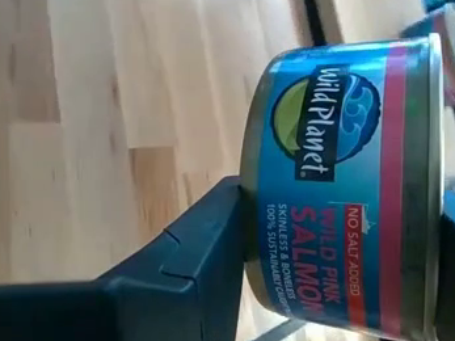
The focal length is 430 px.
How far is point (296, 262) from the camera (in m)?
0.092
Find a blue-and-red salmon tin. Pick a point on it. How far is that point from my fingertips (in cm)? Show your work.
Where the fingertips would meet: at (334, 194), depth ≈ 10.9 cm
Blue-and-red salmon tin: at (344, 188), depth ≈ 8.6 cm
Forward = object depth - fingertip depth = 8.6 - 10.9 = -2.3 cm
Right of the fingertips ≈ 0.0 cm
Down from the fingertips ≈ -0.5 cm
Distance = √(forward² + right² + down²) = √((-2.3)² + 0.0² + (-0.5)²) = 2.4 cm
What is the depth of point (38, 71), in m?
0.264
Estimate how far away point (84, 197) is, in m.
0.266
